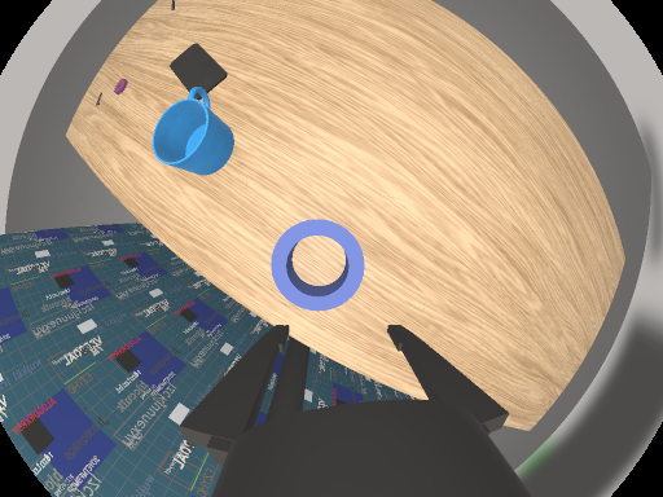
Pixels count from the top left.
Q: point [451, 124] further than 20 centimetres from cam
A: yes
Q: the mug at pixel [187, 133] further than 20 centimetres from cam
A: yes
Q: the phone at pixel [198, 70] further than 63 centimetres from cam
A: no
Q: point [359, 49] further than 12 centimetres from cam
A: yes
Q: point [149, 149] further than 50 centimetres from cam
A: no
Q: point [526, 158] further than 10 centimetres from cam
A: yes
